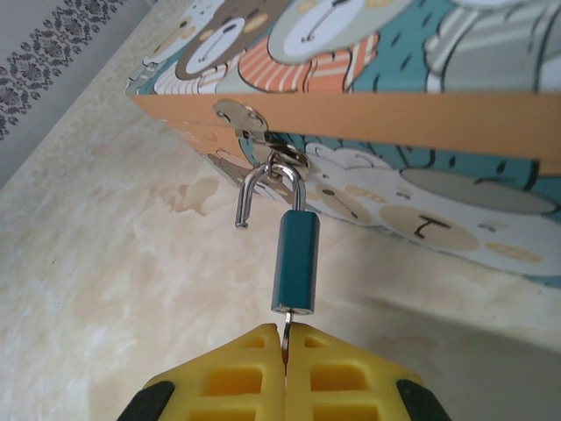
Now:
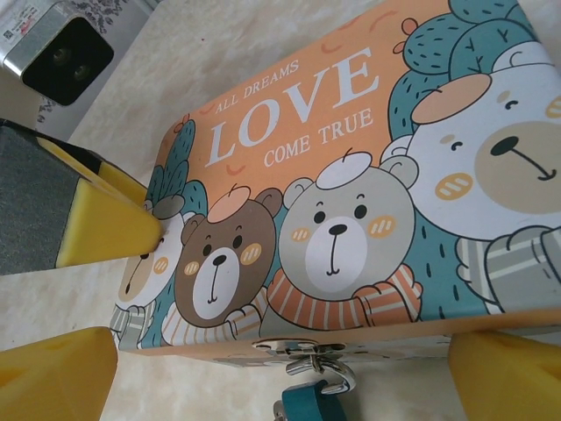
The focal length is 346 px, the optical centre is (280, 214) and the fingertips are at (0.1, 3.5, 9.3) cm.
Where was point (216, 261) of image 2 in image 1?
[227, 29]
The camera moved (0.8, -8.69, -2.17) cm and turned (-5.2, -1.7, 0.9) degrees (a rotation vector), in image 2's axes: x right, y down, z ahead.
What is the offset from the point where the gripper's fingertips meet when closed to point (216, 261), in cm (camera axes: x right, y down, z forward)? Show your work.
Same point in image 1: (227, 29)
Lens distortion: small
Corrected for the turn = (227, 29) rotated by (5.2, 1.7, -0.9) degrees = (232, -12)
Disparity in y = -12 - 261 = -273 px
Pixels from centre = -12 - 214 = -226 px
Depth = (focal length * move down - pixels from centre * move ahead) / disparity = (346 * (-8.69) - (-226) * (-2.17)) / (-273) = (-3006.74 - 490.42) / (-273) = -3497.16 / (-273) = 12.8 cm
Right of the camera = (x - centre x) * depth / focal length = (216 - 280) * 12.8 / 346 = -2.4 cm
Down from the camera = (y - centre y) * depth / focal length = (261 - 214) * 12.8 / 346 = 1.7 cm
Offset = (right, down, depth) - fingertips = (-2.4, 1.7, 12.8) - (0.1, 3.5, 9.3) = (-2.5, -1.8, 3.5) cm
Between the fingers? no
